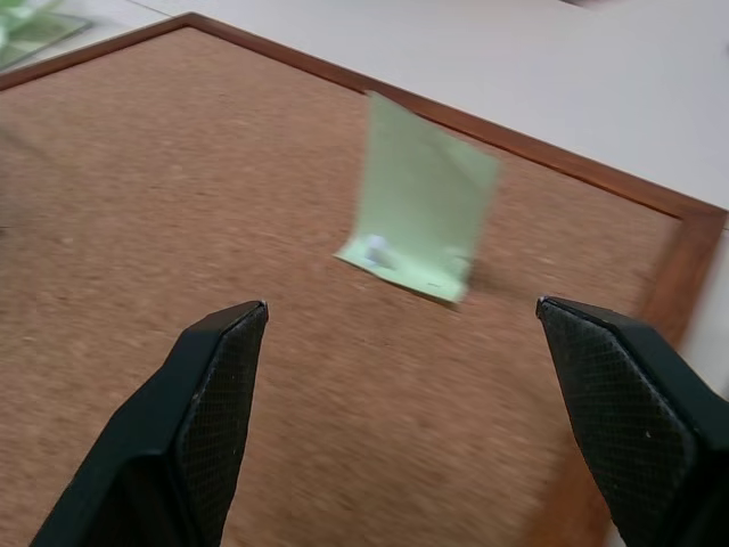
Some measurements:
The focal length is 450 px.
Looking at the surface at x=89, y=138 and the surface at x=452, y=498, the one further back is the surface at x=89, y=138.
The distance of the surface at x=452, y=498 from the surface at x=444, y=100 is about 23.8 cm.
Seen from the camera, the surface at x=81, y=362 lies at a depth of 14.5 cm.
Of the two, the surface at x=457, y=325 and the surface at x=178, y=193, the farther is the surface at x=178, y=193.
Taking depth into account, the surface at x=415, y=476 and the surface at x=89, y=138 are 23.2 cm apart.
